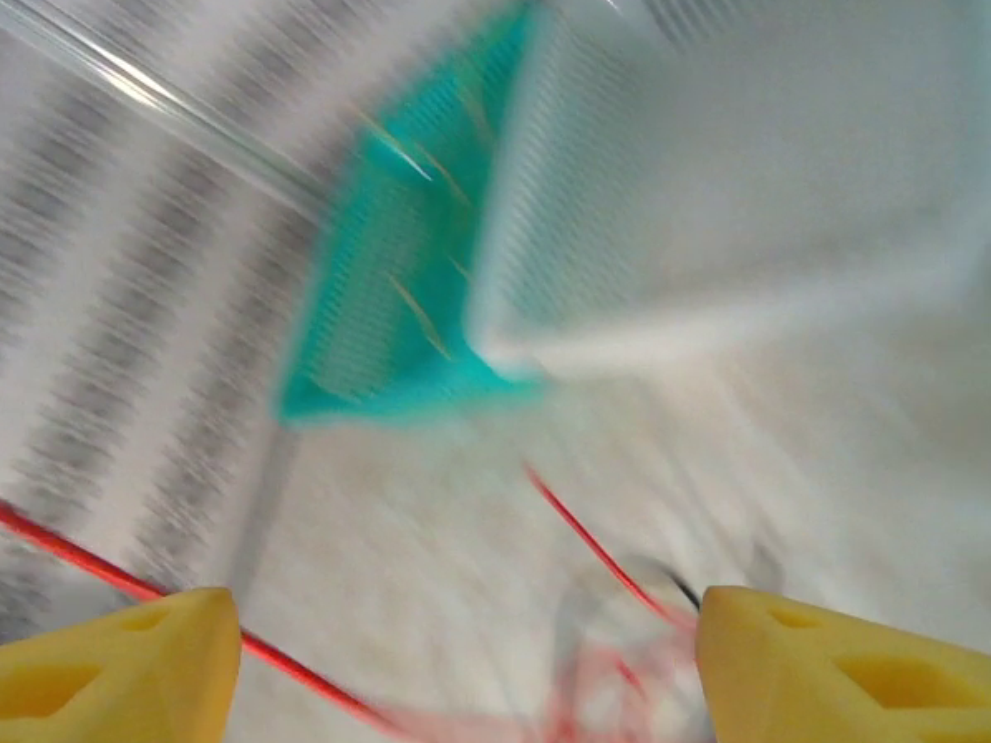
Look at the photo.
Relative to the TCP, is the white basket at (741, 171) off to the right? Yes.
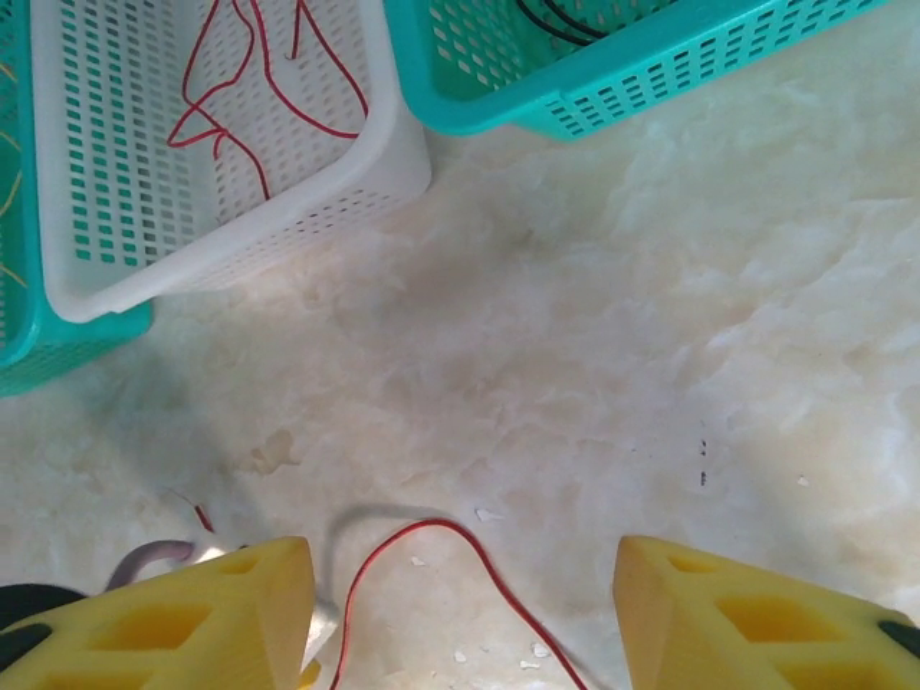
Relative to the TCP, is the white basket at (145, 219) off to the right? No.
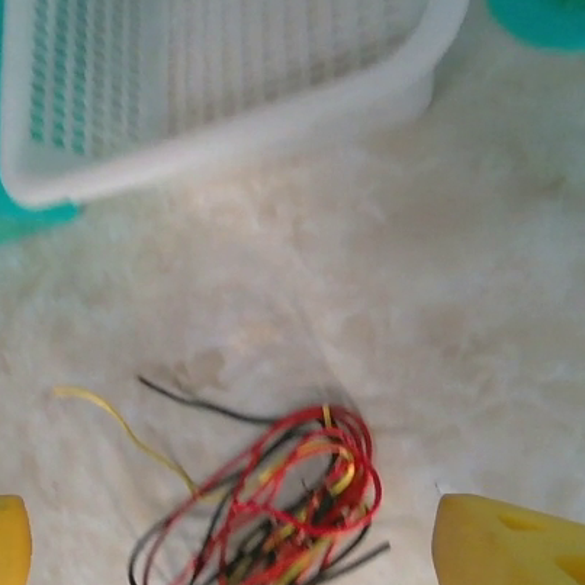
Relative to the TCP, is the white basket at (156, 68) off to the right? No.
